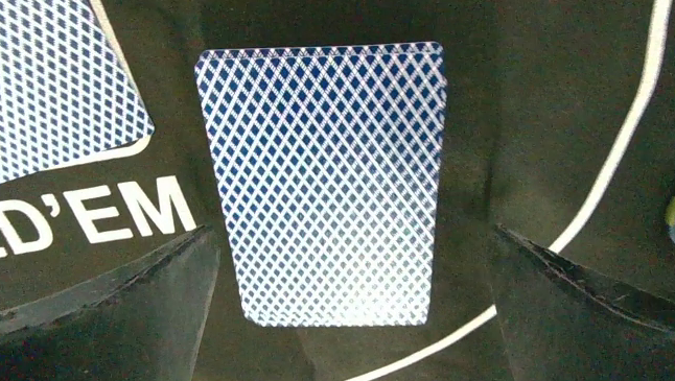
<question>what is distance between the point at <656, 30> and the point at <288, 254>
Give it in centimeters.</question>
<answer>12.6 centimeters</answer>
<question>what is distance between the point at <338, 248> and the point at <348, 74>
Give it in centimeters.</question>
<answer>5.5 centimeters</answer>
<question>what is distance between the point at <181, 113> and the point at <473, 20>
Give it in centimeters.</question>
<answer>9.1 centimeters</answer>
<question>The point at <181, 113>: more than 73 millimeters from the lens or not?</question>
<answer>yes</answer>
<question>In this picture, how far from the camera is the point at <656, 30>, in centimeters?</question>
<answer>12.0 centimeters</answer>
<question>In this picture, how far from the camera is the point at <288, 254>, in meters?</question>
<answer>0.147 meters</answer>
